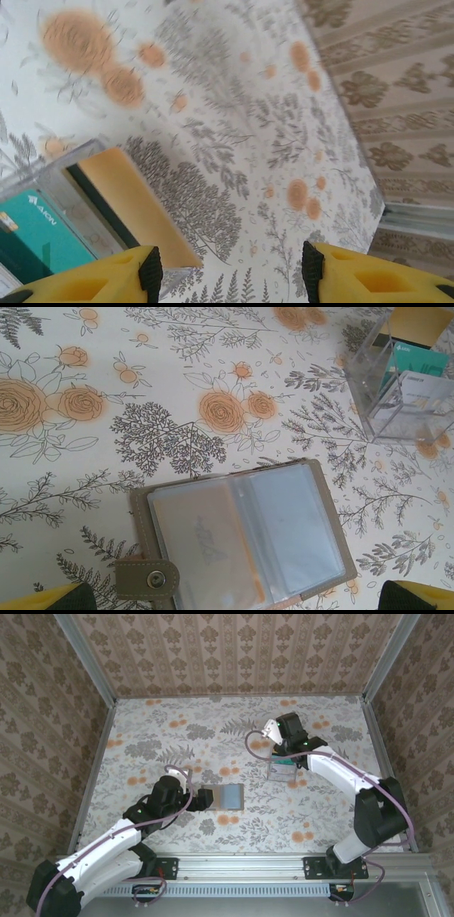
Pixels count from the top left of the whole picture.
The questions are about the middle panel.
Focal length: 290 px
How far away from the fingertips is the card holder seen at (319, 568)?
1: 0.329 metres
2: 0.145 metres
3: 0.218 metres
4: 0.096 metres
2
